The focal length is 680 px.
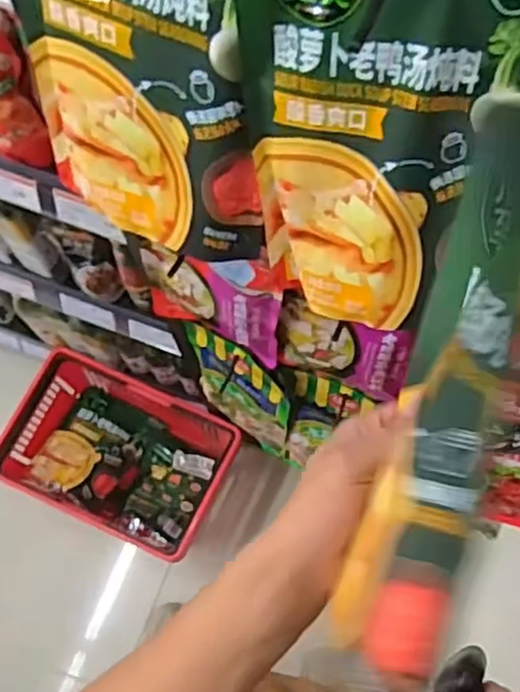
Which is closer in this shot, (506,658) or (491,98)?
(491,98)

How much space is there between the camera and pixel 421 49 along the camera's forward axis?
406 millimetres

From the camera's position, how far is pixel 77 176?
0.571 meters

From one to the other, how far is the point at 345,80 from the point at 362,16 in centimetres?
3.3

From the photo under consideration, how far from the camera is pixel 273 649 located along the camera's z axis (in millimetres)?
369

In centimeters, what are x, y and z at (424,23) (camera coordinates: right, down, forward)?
(9.1, -16.6, 39.8)

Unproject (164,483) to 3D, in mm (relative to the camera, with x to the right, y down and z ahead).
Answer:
(-196, 300, 1419)

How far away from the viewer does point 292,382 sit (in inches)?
36.31

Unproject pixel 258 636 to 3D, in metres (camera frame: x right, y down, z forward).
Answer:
(-0.001, 0.168, 0.367)

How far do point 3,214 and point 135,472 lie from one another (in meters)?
0.610

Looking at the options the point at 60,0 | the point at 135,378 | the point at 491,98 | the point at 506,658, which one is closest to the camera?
the point at 491,98

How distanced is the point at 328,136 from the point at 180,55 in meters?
0.101

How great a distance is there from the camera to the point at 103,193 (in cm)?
55.9

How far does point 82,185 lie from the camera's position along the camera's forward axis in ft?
1.873

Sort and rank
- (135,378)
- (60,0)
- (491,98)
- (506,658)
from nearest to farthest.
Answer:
(491,98), (60,0), (506,658), (135,378)

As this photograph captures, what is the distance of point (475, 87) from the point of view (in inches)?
16.19

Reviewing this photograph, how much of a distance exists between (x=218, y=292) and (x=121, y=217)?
0.642 ft

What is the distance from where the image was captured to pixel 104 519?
135.7 centimetres

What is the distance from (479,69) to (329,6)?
0.291 ft

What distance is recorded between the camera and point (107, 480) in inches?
54.24

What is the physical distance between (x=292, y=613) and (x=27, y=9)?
420 millimetres

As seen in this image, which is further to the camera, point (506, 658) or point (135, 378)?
point (135, 378)

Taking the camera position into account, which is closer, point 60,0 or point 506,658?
point 60,0
